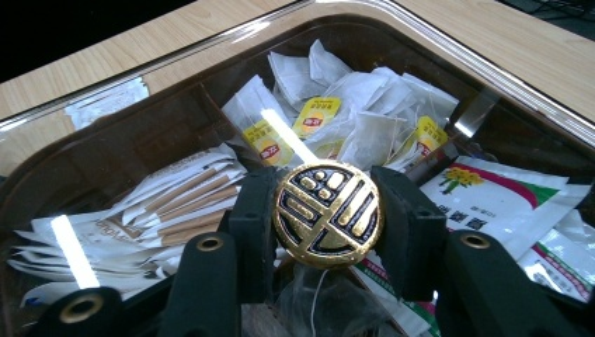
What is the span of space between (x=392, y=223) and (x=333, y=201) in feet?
0.06

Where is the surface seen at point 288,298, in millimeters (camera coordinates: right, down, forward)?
(-4, 53, 125)

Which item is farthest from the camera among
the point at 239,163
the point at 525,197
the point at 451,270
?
the point at 239,163

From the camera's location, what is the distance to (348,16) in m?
0.21

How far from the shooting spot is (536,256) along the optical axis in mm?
128

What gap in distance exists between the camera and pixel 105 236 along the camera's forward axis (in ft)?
0.52

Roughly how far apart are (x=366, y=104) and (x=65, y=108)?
0.874 ft

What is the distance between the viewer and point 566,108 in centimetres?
24.2

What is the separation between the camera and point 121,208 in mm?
168

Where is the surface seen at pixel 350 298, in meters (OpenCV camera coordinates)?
(0.021, 0.051, 0.119)

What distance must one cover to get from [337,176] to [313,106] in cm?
11.3

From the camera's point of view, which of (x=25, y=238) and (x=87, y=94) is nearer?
(x=25, y=238)

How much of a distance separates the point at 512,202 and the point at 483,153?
0.05 meters

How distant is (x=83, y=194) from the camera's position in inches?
7.46

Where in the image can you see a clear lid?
(449, 56)

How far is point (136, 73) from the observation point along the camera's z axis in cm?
29.4

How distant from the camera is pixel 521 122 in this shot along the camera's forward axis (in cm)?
16.4
